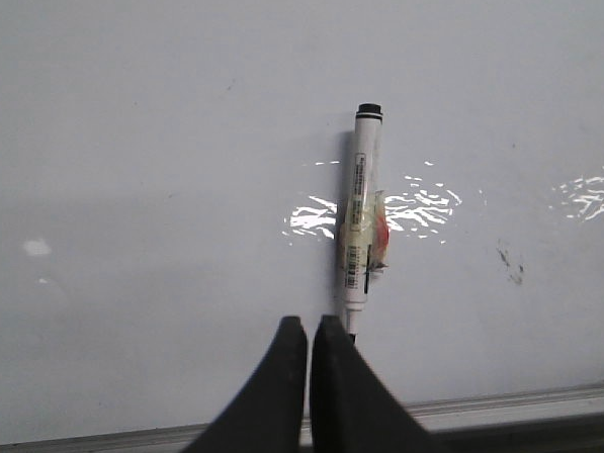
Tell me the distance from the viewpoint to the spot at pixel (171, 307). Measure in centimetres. 29.1 centimetres
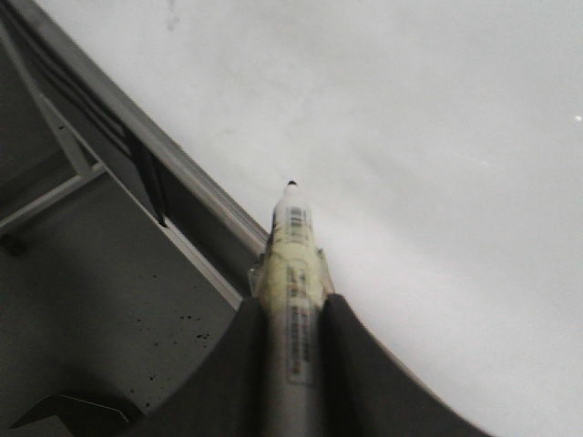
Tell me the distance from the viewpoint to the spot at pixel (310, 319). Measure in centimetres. 10.7 centimetres
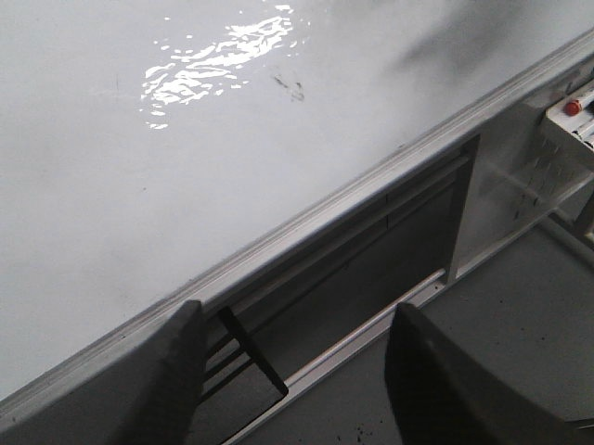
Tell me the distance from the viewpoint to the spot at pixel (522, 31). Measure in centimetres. 35.0 centimetres
